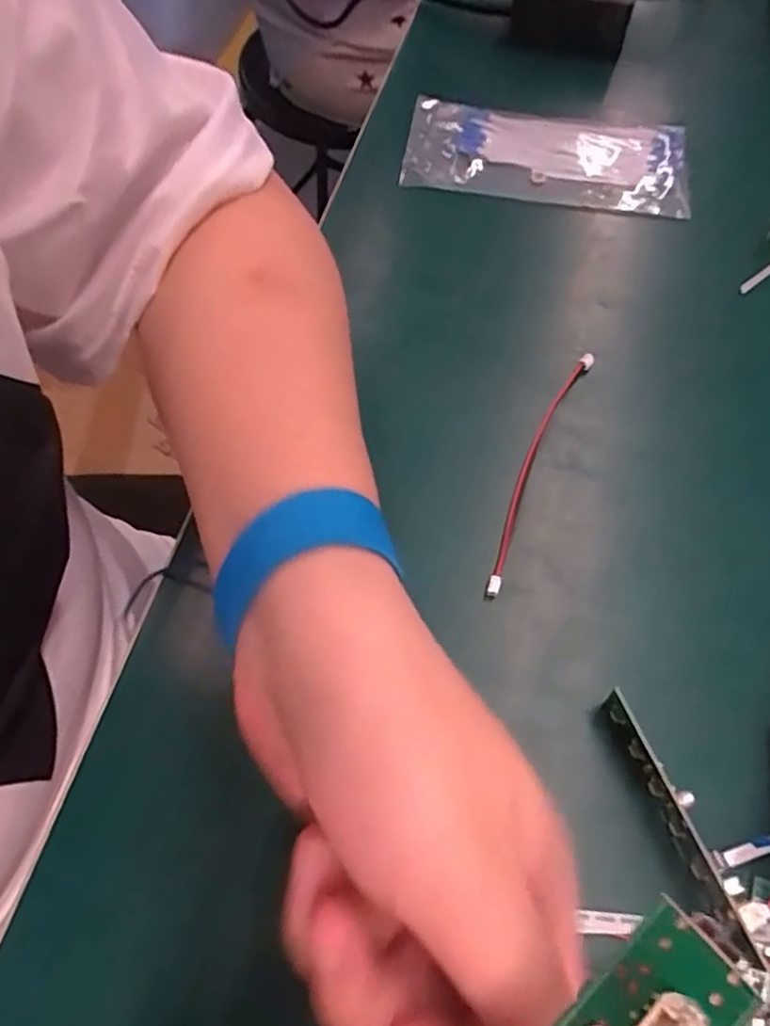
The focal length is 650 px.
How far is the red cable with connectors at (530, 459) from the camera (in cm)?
28.3
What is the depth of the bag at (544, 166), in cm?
39.0
